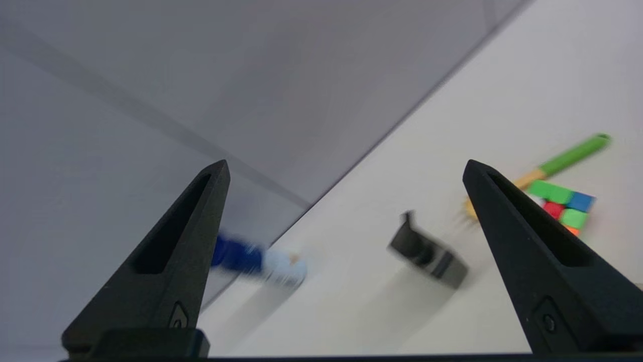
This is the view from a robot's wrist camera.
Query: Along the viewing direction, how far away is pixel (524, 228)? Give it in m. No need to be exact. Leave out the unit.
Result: 0.09
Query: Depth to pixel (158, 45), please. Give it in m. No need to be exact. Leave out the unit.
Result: 0.30
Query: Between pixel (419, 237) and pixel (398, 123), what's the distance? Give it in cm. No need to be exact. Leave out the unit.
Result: 28
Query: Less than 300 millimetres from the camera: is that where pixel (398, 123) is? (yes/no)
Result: no
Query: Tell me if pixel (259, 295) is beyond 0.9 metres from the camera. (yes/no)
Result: no
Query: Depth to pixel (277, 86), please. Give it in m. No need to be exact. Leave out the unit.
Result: 0.38
